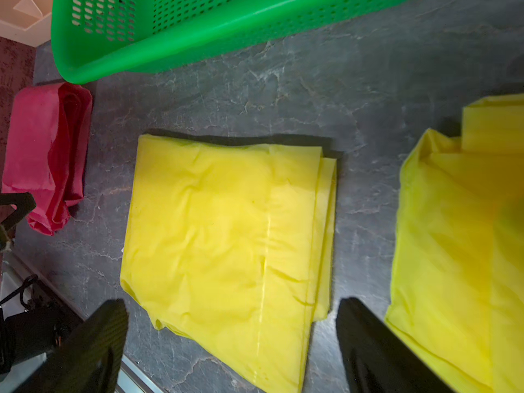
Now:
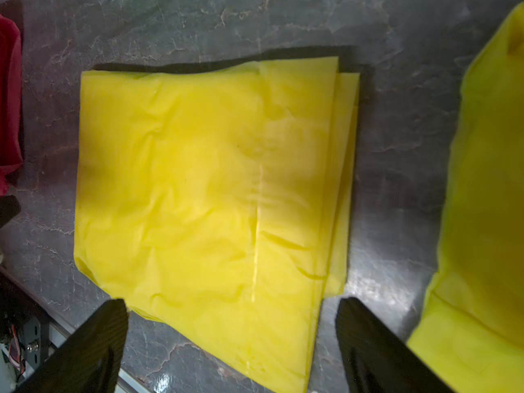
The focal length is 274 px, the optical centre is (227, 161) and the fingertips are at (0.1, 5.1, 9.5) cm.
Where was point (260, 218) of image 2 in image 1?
[268, 257]
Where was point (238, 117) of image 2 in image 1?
[253, 181]
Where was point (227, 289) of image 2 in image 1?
[241, 311]
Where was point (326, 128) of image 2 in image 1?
[313, 195]
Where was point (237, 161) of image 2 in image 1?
[252, 212]
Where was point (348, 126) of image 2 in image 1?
[328, 194]
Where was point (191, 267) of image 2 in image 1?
[215, 292]
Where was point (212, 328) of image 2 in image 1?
[229, 343]
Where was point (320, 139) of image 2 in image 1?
[309, 201]
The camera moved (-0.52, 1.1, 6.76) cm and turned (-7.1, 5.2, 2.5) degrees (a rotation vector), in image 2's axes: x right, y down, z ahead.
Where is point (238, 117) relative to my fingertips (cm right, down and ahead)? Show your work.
Match in image 1: (253, 181)
Lens distortion: small, but non-square pixels can throw off triangulation
Depth ~ 16.6 cm
Right of the camera ~ 0.7 cm
Down from the camera ~ -2.4 cm
From the fingertips = (right, down, depth) - fingertips = (0.7, -2.4, 16.6) - (0.1, 5.1, 9.5) = (0.6, -7.5, 7.1) cm
Is that point where the fingertips would close? no
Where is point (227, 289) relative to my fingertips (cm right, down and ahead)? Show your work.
Match in image 1: (241, 311)
Lens distortion: small, but non-square pixels can throw off triangulation
Depth ~ 18.1 cm
Right of the camera ~ 0.0 cm
Down from the camera ~ 7.9 cm
From the fingertips = (right, down, depth) - fingertips = (0.0, 7.9, 18.1) - (0.1, 5.1, 9.5) = (-0.1, 2.8, 8.6) cm
Is that point where the fingertips would close? no
